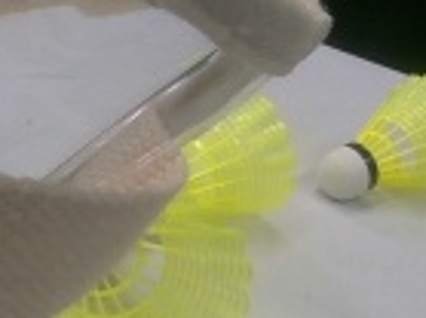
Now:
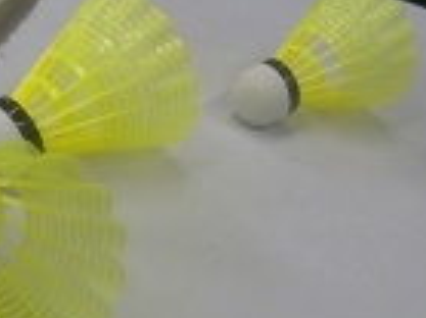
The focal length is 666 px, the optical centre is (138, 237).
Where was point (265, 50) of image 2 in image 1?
[346, 135]
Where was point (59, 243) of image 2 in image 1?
[193, 280]
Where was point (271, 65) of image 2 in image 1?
[352, 148]
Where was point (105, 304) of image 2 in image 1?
out of view
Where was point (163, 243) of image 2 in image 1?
[267, 291]
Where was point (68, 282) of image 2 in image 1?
[200, 312]
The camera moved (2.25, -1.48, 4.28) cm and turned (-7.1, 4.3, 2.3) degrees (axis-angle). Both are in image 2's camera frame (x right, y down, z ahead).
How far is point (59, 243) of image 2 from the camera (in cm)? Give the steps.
Match in image 1: (193, 280)
Lens distortion: small
Without the rotation = (193, 280) rotated by (7.1, -4.3, -2.3) degrees = (143, 196)
Disparity in x = 143 - 59 = 84 px
Pixels from centre = 143 - 138 = 5 px
Depth = (focal length * move right - pixels from centre * move ahead) / disparity = (666 * 2.25 - 5 * 4.28) / 84 = (1498.5 - 21.4) / 84 = 1477.1 / 84 = 17.6 cm
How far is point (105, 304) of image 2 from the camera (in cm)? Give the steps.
Match in image 1: out of view, so can't triangulate
Depth by eye ≈ 16.7 cm
